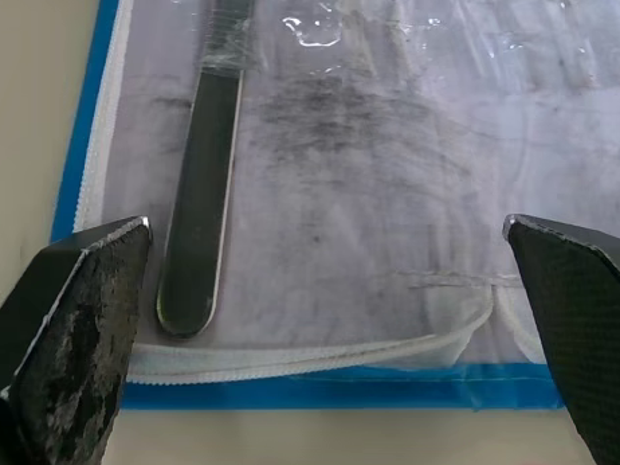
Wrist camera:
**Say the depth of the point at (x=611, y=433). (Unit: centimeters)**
About 7.4 cm

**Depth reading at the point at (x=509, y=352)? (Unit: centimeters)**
About 11.3 cm

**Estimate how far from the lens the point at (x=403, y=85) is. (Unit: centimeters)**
About 13.0 cm

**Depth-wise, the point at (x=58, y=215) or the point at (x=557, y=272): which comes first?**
The point at (x=557, y=272)

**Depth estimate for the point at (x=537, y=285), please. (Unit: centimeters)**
About 9.3 cm

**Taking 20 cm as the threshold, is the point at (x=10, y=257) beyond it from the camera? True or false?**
False

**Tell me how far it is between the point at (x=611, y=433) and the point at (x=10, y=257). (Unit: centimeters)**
About 11.0 cm

